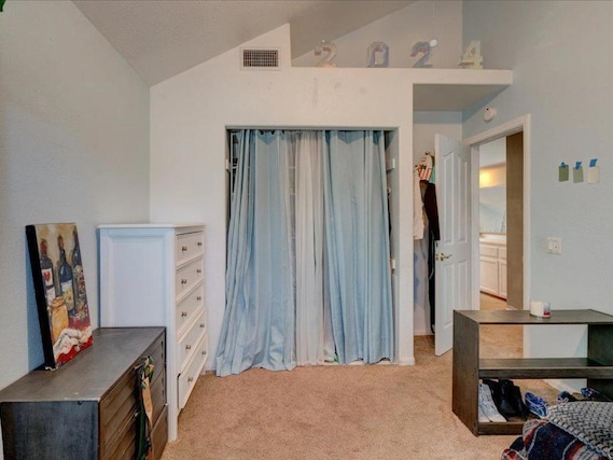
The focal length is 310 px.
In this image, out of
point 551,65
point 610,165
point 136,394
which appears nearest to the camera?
point 136,394

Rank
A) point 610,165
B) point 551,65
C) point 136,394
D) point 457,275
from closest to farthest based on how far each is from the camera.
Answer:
point 136,394
point 610,165
point 551,65
point 457,275

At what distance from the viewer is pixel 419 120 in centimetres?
313

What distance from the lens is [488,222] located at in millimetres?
5288

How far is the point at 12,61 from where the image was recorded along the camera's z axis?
3.99 feet

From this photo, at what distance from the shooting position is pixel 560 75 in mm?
2064

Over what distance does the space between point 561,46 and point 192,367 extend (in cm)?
329

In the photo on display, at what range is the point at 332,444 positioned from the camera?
1691 mm

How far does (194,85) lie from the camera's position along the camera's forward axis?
249 cm

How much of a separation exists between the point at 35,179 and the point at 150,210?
1195 mm

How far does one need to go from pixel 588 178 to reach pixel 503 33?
156 cm

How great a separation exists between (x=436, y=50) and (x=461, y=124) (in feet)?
2.61

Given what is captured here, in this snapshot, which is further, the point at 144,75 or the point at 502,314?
the point at 144,75

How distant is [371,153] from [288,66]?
969mm

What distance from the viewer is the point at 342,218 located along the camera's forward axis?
2.61 m

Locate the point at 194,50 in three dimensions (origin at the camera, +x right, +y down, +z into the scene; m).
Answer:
(-0.81, -1.31, 2.29)

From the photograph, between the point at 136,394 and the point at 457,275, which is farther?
the point at 457,275

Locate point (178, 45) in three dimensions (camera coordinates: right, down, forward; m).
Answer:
(-0.88, -1.27, 2.18)

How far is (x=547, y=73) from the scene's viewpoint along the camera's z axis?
217 centimetres

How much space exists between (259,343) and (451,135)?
2758 millimetres

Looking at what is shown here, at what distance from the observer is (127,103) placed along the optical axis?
6.98ft

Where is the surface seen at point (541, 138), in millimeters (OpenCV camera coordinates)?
(1740, -677, 2221)

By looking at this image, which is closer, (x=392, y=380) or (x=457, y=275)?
(x=392, y=380)
